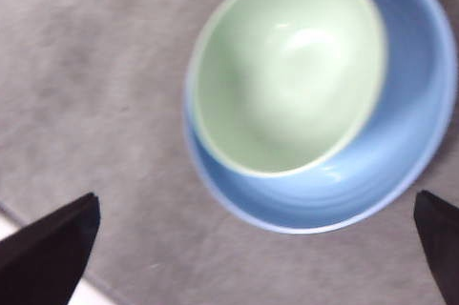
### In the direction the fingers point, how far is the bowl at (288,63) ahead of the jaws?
21.8 centimeters

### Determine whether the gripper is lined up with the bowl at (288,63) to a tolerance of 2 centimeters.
no

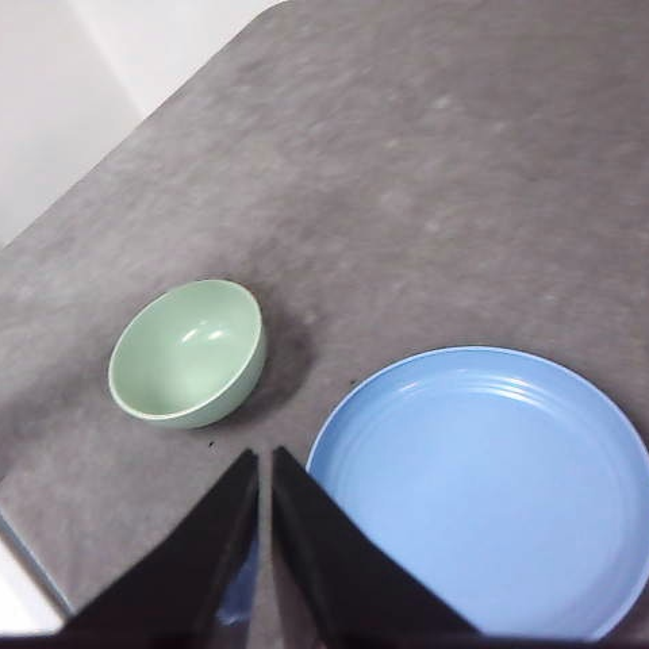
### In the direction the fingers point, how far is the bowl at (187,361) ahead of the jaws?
39.9 centimeters

